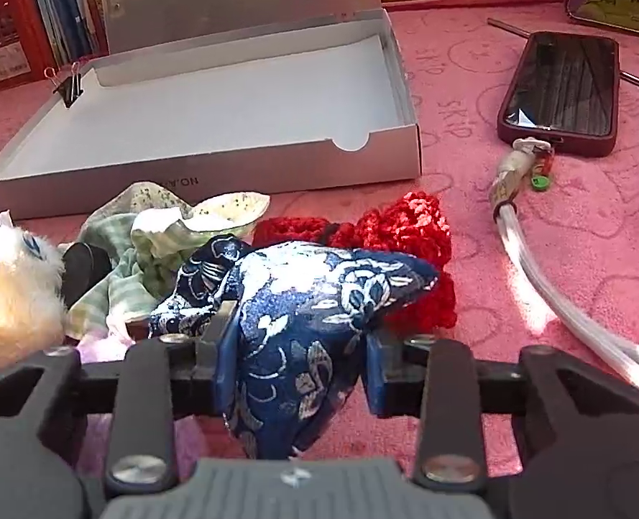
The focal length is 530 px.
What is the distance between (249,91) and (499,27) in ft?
0.835

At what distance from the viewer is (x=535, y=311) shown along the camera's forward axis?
0.222 metres

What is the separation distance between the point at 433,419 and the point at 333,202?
232 millimetres

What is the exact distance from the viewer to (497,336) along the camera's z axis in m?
0.216

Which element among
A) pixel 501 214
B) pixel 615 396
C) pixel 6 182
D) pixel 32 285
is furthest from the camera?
pixel 6 182

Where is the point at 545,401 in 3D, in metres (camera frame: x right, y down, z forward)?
(0.035, 0.023, 0.076)

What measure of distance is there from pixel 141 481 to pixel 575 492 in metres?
0.050

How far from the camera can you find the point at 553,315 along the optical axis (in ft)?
0.712

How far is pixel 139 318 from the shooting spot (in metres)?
0.196

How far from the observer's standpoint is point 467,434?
68 mm

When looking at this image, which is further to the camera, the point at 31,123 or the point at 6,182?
the point at 31,123

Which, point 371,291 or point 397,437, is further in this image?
point 397,437

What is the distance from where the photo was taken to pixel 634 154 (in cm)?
28.9

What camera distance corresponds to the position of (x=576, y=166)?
288mm

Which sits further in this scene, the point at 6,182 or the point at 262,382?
the point at 6,182

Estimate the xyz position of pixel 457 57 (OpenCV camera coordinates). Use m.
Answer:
(0.121, -0.171, 0.428)

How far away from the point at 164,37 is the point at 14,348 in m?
0.451

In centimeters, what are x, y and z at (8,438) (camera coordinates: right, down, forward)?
(-4.0, 2.5, 5.9)

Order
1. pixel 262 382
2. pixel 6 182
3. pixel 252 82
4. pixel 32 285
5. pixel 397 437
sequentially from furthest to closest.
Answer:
pixel 252 82 → pixel 6 182 → pixel 32 285 → pixel 397 437 → pixel 262 382

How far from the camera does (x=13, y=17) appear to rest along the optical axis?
533 millimetres

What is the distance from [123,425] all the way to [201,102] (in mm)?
396

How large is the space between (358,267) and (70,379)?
76 mm

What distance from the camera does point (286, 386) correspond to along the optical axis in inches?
4.63
